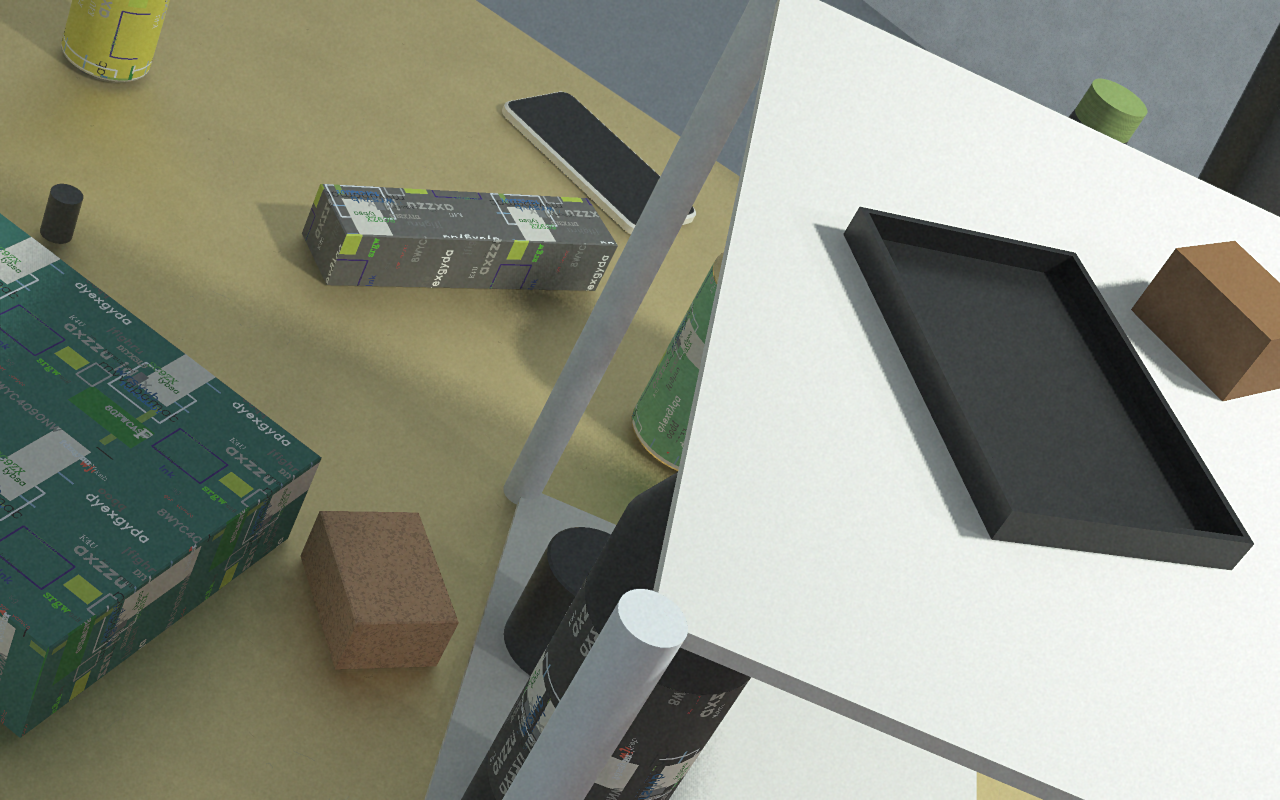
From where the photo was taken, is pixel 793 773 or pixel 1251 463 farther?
pixel 793 773

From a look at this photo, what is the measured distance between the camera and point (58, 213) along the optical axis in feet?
3.253

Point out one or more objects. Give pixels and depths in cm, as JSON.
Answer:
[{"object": "block", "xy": [1218, 317], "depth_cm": 69.6}, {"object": "tray", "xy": [1042, 396], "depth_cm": 64.4}]

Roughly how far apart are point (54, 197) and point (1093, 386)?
57.6cm

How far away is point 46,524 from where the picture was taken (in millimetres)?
782

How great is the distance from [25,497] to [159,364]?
0.113m

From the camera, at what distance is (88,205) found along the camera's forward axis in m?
1.038

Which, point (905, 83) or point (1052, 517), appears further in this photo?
point (905, 83)

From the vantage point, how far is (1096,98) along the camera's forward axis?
2.956 ft

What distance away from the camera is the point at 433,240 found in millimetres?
1080

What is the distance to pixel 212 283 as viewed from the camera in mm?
1031

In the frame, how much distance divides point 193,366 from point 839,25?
33.8 centimetres

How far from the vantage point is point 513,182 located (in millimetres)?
1228

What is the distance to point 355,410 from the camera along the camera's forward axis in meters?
1.002

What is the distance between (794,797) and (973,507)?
1.206 feet

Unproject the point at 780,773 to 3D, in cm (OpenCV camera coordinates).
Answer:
(6.9, 18.2, 92.2)

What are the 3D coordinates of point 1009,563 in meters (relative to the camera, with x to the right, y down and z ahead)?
(0.111, 0.049, 0.570)

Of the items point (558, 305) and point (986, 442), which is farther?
point (558, 305)
